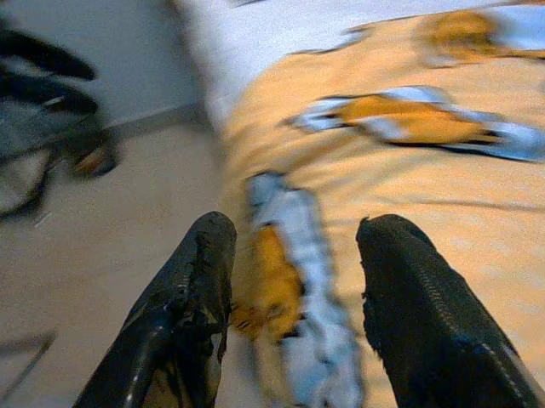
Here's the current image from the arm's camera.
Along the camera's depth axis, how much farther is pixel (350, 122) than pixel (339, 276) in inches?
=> 4.5in
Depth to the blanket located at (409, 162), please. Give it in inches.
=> 13.2in
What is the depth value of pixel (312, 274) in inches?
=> 11.8in
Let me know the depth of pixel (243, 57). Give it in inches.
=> 24.7in
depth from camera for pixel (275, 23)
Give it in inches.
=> 27.3in
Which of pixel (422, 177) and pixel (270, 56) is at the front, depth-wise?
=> pixel (422, 177)
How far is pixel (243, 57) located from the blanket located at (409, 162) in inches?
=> 16.2in
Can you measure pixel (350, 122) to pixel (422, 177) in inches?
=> 4.3in
